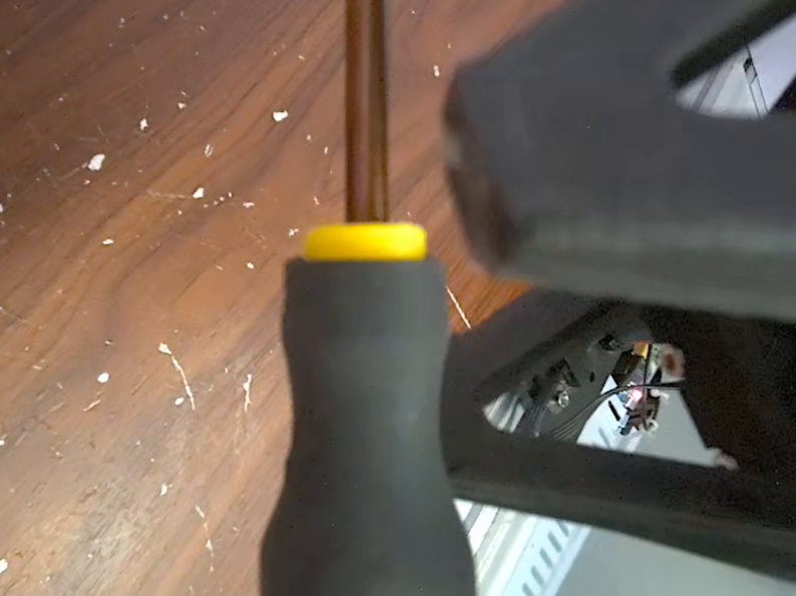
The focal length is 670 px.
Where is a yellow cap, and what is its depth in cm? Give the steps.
Position in the image: (351, 240)
Edges: (306, 242), (426, 242)
Size in pixels = 426 - 306 = 120 px
Real size ≈ 1.2 cm
Depth = focal length · real size / size in pixels = 670 · 1.2 / 120 = 6.7 cm
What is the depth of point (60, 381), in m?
0.222
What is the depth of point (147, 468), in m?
0.241
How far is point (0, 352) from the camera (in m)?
0.211
